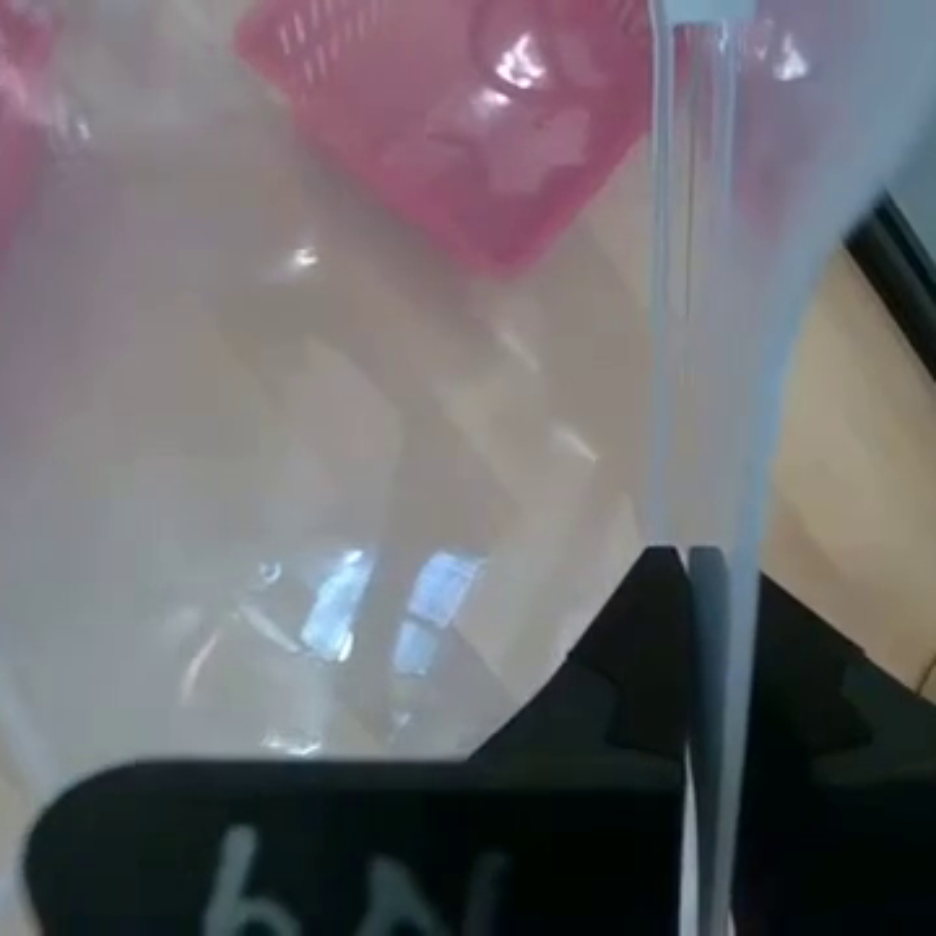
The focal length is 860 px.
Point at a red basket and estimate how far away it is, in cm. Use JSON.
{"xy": [469, 102], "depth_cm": 34.2}
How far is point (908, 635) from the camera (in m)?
0.406
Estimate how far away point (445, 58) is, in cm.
33.9
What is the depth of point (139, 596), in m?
0.296
